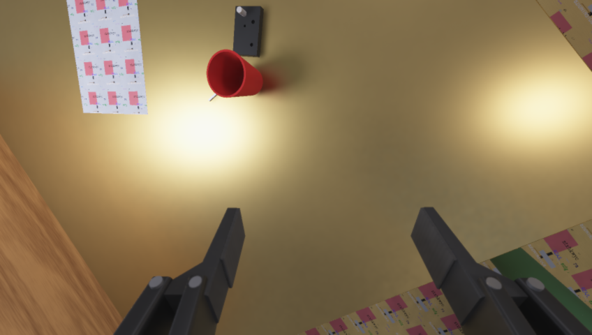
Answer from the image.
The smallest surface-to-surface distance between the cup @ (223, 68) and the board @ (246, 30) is 1.6 centimetres.
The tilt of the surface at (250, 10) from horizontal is 0 deg.
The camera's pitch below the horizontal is 69 deg.
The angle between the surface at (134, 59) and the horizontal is 0 deg.
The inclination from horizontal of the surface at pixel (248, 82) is 82 deg.
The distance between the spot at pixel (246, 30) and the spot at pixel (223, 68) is 8.0 centimetres.
